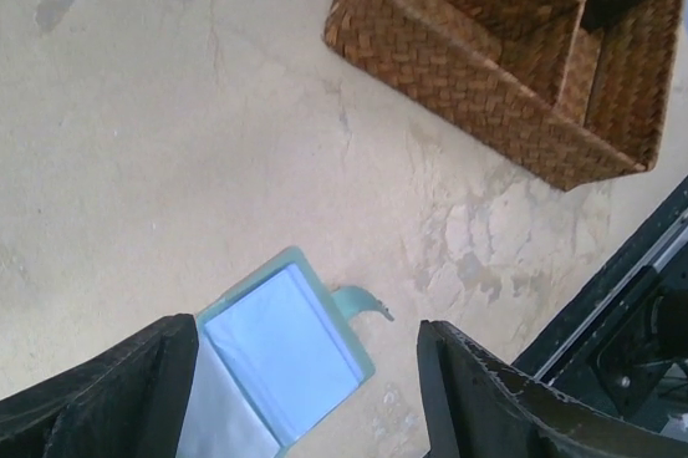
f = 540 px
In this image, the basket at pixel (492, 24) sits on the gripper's right.
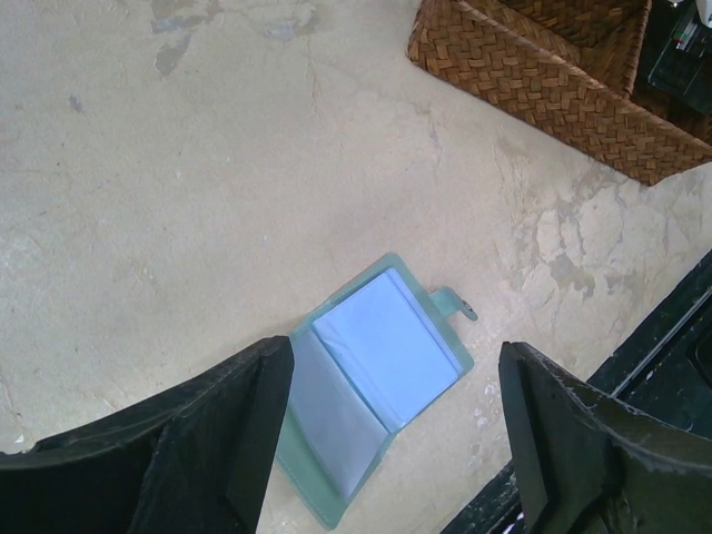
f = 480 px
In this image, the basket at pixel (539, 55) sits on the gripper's right.
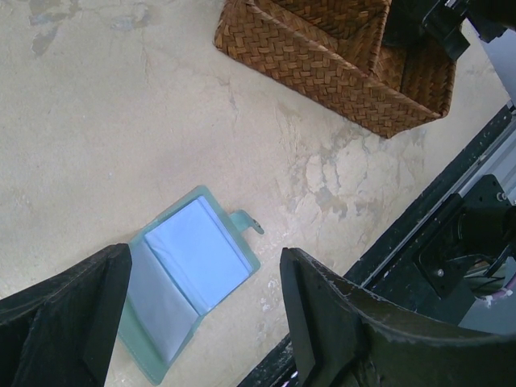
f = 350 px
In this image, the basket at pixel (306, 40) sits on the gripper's right.
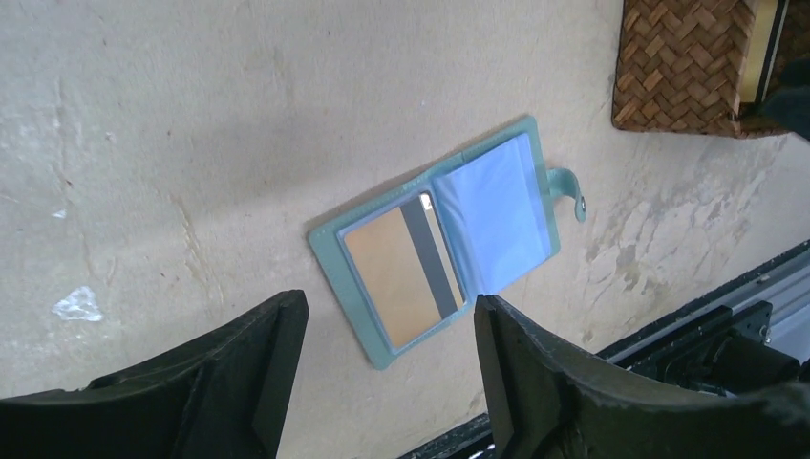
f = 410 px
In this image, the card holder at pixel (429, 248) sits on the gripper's right.
